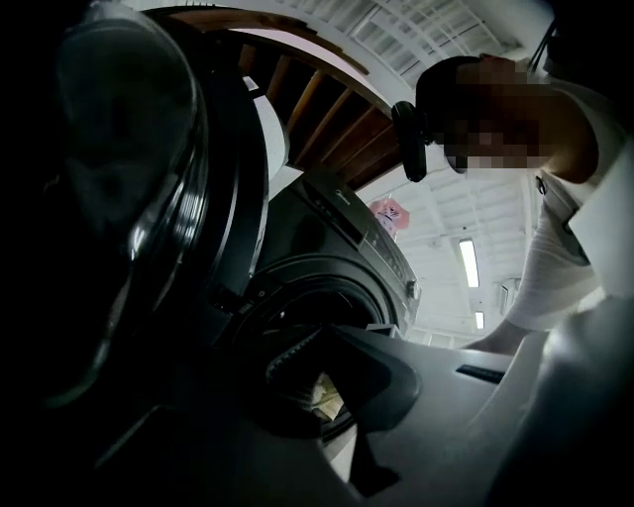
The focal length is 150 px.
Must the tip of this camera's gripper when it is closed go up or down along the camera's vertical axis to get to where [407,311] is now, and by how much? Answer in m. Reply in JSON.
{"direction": "down", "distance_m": 0.135}

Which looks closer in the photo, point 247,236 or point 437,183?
point 247,236

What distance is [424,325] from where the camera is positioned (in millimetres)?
4722

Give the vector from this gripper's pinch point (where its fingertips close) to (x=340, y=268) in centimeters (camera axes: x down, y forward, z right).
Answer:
(-1.8, 19.2, 3.4)

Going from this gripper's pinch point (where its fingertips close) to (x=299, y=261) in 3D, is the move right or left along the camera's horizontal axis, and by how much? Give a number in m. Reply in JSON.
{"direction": "left", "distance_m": 0.044}

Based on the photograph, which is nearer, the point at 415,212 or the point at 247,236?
the point at 247,236

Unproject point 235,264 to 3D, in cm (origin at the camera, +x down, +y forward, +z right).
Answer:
(1.5, 15.4, -9.5)

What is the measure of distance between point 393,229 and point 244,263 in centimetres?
47.0

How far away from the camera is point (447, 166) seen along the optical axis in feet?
3.77

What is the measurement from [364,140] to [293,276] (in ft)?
5.67

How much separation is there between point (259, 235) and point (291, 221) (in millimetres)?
102

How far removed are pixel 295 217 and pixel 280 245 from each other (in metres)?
0.06

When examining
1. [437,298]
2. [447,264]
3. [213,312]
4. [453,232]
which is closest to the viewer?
[213,312]

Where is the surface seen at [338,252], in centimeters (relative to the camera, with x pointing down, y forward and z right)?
(0.1, 30.0, 3.7)

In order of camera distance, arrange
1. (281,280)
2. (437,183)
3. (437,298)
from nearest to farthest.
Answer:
(281,280), (437,183), (437,298)

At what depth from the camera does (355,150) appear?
58.95 inches

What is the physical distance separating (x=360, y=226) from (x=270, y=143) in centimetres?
42.9

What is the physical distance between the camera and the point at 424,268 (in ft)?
9.14

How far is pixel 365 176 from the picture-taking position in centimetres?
203.8

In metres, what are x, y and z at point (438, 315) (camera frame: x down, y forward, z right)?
(1.997, 3.707, 3.682)

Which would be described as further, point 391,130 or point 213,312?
point 391,130

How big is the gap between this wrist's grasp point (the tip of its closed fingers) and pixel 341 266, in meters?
0.20

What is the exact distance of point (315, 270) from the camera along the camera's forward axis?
0.905 feet

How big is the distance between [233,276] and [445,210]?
8.274 ft

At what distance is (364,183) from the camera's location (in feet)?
7.02

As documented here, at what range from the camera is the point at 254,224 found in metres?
0.16

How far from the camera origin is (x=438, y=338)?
4009 millimetres
